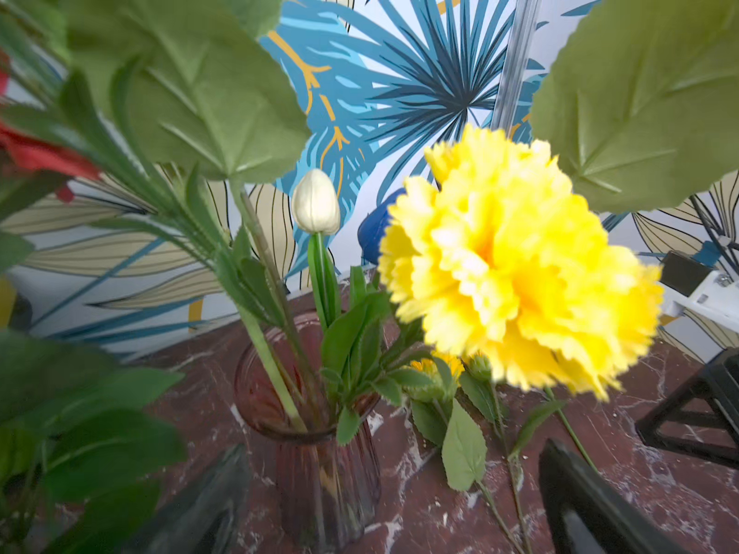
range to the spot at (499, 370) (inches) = 2.4
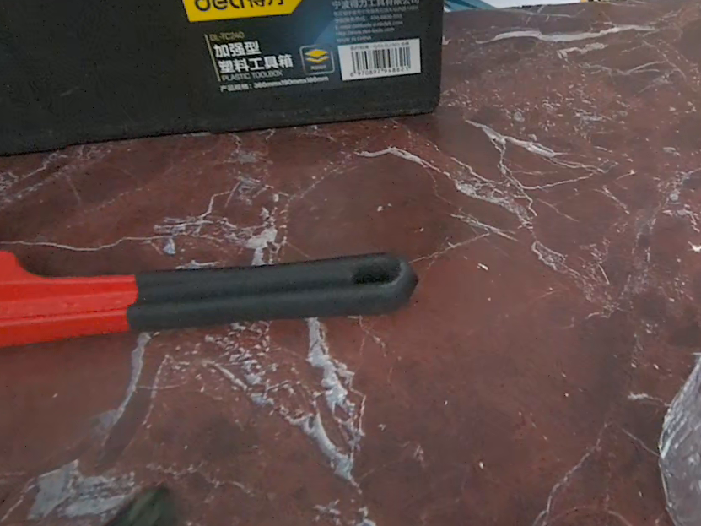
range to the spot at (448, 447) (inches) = 8.0
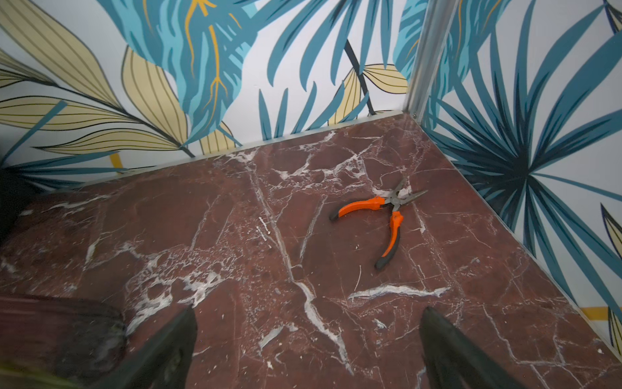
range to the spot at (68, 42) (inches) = 13.0
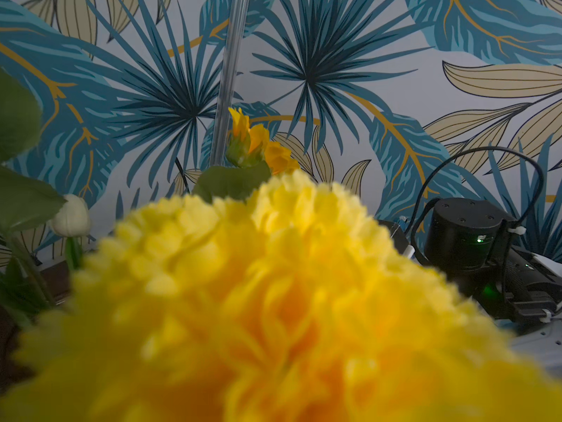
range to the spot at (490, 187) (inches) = 21.9
